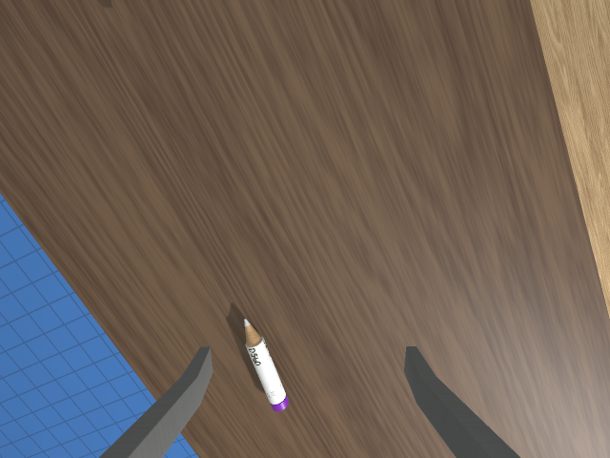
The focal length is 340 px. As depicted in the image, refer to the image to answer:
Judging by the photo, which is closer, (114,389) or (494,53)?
(494,53)

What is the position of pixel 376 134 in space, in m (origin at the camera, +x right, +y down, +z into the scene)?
(0.048, -0.064, 0.227)

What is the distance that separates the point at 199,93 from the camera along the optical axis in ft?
0.727

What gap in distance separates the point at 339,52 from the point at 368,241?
5.04 inches

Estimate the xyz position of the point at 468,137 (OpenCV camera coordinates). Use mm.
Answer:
(110, -61, 227)

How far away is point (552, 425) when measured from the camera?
0.977 ft

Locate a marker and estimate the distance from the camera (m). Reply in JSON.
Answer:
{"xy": [265, 368], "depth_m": 0.268}

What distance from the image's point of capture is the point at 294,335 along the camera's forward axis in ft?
0.902

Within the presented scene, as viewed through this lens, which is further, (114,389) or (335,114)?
(114,389)

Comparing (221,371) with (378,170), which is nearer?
(378,170)

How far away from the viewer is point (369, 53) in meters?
0.213

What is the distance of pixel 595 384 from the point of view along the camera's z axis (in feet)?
0.932

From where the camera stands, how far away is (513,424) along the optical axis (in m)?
0.298

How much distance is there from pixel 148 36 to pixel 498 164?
24.4 cm

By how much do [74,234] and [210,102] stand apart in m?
0.142

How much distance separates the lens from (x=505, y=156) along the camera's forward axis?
23.0 cm

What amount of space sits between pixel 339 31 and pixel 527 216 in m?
0.181

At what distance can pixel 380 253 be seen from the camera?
0.253 metres
